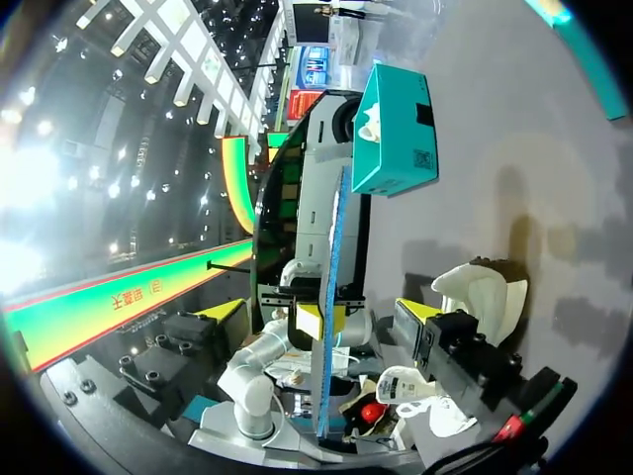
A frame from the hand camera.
- I want to know how far the surface at (233, 307) is from the camera. No need to be exact. Don't use digits.
- nine centimetres
- Please tell me the depth of the surface at (406, 183) as seen from the camera. No need to be exact. Don't use digits.
- fifty-one centimetres
- need distance the surface at (233, 307) to the surface at (153, 159)
No need to be exact. Don't use digits.
- five hundred sixty-eight centimetres
- Camera distance of the surface at (145, 176)? No need to be exact. Don't use digits.
- three hundred sixty-one centimetres
- Which is nearer to the camera, would you say: the surface at (153, 159) or the surface at (300, 242)?
- the surface at (300, 242)
- closer to camera: the surface at (154, 181) or the surface at (265, 117)?
- the surface at (154, 181)
